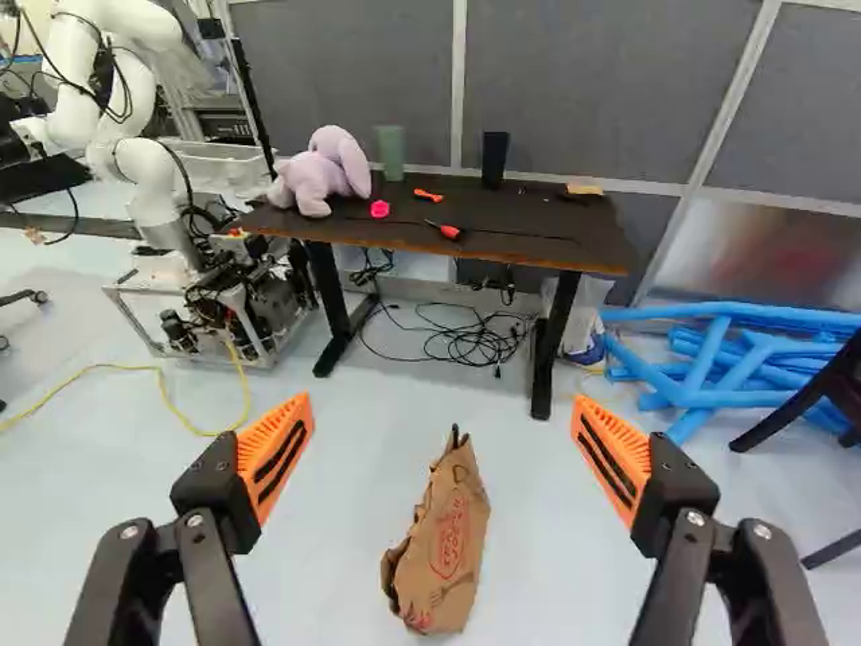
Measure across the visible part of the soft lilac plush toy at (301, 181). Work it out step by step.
Real size: about 28.0 cm
Edges: (268, 196), (363, 154)
Size in the image = sqrt((363 - 268)^2 + (196 - 154)^2) = 104 px
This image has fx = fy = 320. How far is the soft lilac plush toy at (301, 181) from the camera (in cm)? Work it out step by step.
Depth = focal length * real size / size in the image = 320 * 28.0 / 104 = 86.2 cm
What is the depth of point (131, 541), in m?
0.096
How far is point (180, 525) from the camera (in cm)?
10.0
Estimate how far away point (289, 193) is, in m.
0.845
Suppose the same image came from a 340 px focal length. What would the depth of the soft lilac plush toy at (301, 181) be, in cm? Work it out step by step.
Depth = focal length * real size / size in the image = 340 * 28.0 / 104 = 91.5 cm
